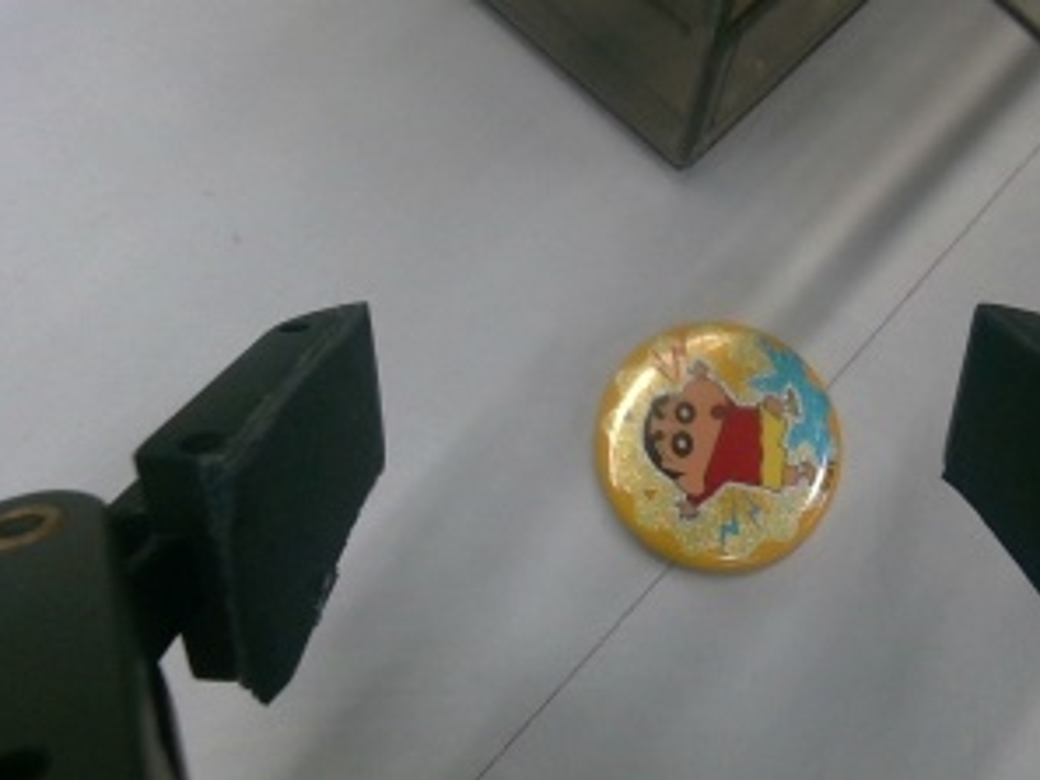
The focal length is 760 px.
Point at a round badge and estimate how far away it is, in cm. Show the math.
Location: (719, 435)
Opposite edges: (717, 323), (717, 568)
Apparent span = 568 - 323 = 245 px
True span ≈ 4.2 cm
Depth = focal length × true span / apparent span = 760 × 4.2 / 245 = 13.0 cm
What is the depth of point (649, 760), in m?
0.123
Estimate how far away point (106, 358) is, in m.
0.131
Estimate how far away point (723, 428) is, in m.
0.129
